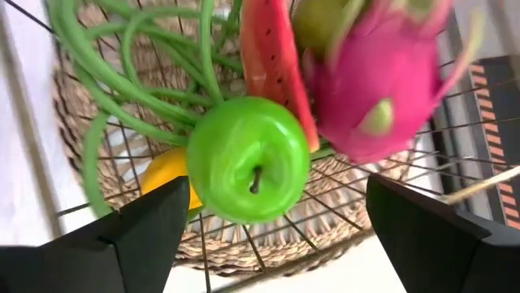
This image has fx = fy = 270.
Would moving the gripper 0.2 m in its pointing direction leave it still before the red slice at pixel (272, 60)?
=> no
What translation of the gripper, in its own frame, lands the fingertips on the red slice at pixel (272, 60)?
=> left 0.001 m, then up 0.045 m, then forward 0.102 m
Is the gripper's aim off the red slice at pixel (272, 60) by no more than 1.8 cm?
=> no
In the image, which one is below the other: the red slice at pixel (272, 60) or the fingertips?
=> the fingertips
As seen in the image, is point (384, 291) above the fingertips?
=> no
